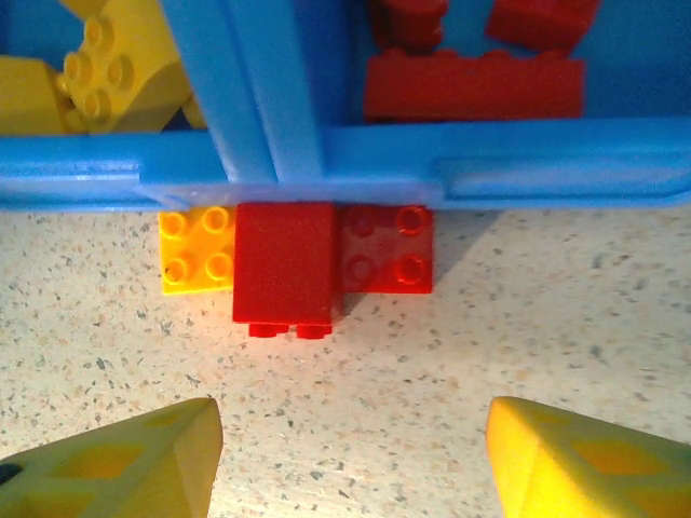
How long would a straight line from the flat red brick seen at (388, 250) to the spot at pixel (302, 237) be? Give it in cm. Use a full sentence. The real-world distance between the flat red brick seen at (388, 250) and the spot at pixel (302, 237) is approximately 2.8 cm.
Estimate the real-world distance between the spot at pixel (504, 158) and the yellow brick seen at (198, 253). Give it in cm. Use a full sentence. The spot at pixel (504, 158) and the yellow brick seen at (198, 253) are 10.4 cm apart.
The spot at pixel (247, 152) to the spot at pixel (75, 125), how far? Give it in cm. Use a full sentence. A string stretched from the spot at pixel (247, 152) to the spot at pixel (75, 125) would measure 10.4 cm.
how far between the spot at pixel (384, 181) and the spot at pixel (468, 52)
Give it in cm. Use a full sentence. Measured in 3D, the distance from the spot at pixel (384, 181) to the spot at pixel (468, 52) is 8.3 cm.
